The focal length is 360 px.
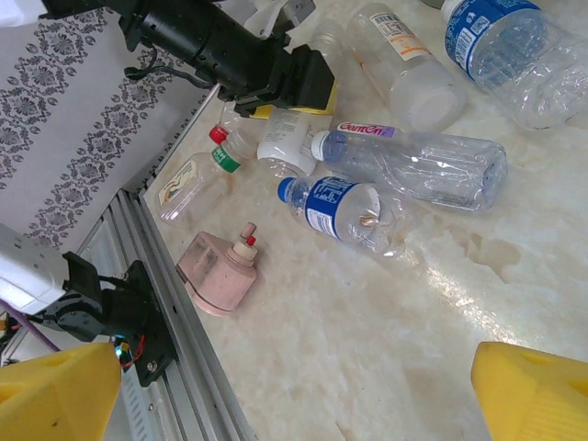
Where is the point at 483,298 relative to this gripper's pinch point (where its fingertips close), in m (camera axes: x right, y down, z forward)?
(0.144, 0.021, 0.180)

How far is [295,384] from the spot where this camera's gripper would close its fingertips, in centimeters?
28.0

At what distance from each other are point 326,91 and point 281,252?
0.586ft

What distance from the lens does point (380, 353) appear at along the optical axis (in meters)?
0.308

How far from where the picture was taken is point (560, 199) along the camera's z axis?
263 millimetres

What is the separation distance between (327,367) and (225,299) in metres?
0.131

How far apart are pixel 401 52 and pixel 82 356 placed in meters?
0.341

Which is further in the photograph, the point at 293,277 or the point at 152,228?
the point at 152,228

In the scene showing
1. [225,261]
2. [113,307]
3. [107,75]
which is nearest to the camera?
[225,261]

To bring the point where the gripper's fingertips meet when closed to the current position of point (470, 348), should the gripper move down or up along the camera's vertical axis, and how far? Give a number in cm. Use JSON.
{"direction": "down", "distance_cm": 5.7}

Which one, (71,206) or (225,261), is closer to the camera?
(225,261)

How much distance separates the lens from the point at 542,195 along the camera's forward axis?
0.272 metres

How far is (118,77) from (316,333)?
56.1cm

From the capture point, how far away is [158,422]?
1.453ft

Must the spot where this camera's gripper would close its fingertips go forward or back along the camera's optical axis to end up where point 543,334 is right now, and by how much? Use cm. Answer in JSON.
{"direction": "forward", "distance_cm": 15.1}

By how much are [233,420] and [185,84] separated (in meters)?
0.587

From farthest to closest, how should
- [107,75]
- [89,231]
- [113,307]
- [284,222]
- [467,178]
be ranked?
[89,231]
[107,75]
[113,307]
[284,222]
[467,178]

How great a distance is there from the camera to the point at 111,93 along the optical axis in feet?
2.082

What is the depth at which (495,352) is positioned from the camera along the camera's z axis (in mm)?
85

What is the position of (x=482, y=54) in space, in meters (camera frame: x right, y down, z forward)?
(0.148, -0.133, 0.281)

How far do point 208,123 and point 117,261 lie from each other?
0.293 m

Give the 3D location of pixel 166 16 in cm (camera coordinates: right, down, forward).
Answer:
(-9.9, -16.1, 27.8)

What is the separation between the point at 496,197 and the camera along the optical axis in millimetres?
285

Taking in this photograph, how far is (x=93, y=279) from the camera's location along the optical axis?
0.453 meters

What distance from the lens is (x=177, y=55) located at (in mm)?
306

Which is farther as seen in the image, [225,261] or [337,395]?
[225,261]

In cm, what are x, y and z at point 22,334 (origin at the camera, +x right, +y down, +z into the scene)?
(-59.8, 24.3, 78.6)
